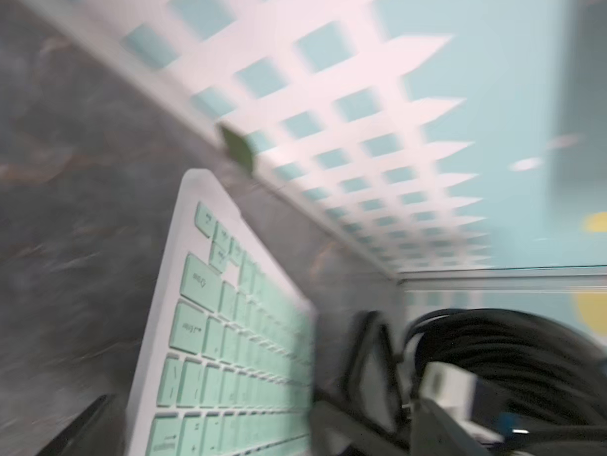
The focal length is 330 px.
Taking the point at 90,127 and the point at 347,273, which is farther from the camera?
the point at 347,273

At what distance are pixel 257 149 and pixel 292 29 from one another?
0.12 m

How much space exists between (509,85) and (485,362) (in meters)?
0.31

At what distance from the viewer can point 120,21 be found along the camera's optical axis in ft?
0.58

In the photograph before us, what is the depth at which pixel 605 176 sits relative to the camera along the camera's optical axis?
33.6cm

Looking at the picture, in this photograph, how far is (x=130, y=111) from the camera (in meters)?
0.19

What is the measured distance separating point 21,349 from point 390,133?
10.77 inches

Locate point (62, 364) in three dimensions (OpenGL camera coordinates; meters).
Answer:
(-0.113, -0.060, -0.142)

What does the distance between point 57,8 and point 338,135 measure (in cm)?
20.4

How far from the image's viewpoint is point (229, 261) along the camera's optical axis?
0.15 metres

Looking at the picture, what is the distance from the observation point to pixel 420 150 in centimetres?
30.4

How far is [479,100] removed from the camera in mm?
248

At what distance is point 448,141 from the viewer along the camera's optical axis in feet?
0.96

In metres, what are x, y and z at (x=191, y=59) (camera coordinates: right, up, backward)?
(-0.071, 0.099, -0.202)

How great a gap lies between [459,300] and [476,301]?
28 millimetres

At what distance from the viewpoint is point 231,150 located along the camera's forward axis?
0.914 feet

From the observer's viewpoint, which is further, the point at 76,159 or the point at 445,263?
the point at 445,263

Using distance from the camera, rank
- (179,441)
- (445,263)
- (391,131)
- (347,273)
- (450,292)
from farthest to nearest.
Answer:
(450,292)
(445,263)
(347,273)
(391,131)
(179,441)

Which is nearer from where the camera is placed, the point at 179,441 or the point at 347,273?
the point at 179,441

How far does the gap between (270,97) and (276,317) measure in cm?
14.6

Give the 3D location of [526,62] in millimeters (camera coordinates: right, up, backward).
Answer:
(132, 94, -218)

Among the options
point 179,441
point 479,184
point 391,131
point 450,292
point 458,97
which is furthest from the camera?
point 450,292

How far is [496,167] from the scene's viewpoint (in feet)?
1.08
